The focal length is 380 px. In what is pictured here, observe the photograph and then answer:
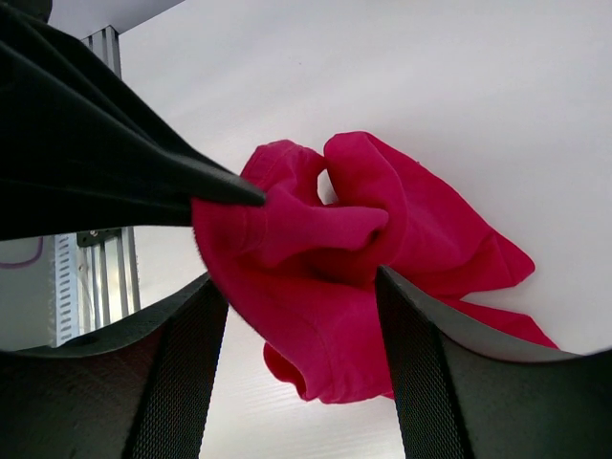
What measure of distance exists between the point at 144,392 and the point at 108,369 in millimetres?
17

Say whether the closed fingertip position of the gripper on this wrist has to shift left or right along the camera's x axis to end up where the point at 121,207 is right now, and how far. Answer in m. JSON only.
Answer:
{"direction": "left", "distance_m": 0.043}

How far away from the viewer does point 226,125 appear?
522 millimetres

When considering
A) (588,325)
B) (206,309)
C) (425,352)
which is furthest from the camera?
(588,325)

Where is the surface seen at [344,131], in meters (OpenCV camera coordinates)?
(0.046, -0.121, 0.462)

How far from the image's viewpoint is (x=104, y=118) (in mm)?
80

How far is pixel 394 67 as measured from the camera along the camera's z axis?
46.8 cm

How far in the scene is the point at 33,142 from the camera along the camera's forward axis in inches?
2.85

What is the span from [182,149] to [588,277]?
1.247ft

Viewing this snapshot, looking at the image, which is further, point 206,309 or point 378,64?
point 378,64

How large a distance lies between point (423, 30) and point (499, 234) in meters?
0.282

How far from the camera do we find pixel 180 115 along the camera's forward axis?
1.821 feet

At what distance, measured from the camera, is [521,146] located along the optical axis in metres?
0.393

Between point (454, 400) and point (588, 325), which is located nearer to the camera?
point (454, 400)

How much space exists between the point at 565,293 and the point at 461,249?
0.342 ft

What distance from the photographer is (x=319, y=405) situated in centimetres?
37.9

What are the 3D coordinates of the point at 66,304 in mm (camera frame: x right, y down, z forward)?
(-335, 105, 515)

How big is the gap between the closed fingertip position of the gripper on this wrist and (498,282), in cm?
27.3

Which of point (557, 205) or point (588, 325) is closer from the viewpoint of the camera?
point (588, 325)

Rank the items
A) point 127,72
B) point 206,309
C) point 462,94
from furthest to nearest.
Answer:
1. point 127,72
2. point 462,94
3. point 206,309

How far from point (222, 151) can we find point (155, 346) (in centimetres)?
45.8

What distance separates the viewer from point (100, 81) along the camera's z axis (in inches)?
4.27

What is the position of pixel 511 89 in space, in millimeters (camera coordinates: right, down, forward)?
(228, -156, 414)

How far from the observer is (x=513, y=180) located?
386 millimetres

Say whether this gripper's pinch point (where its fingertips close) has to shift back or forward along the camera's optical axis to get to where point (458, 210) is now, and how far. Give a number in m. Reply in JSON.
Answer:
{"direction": "forward", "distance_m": 0.215}

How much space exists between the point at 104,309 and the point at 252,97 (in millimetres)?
350

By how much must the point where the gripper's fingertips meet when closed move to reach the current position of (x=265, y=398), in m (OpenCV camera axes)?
(-0.042, 0.163, 0.249)
